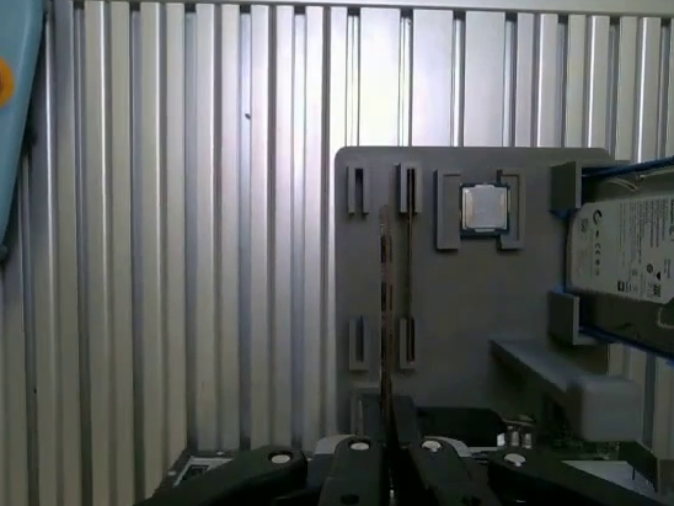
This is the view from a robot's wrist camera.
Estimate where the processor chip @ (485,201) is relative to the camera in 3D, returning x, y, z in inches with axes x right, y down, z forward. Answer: [3.8, -1.6, 13.6]
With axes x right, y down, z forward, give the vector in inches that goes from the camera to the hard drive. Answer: [6.5, -0.5, 10.3]
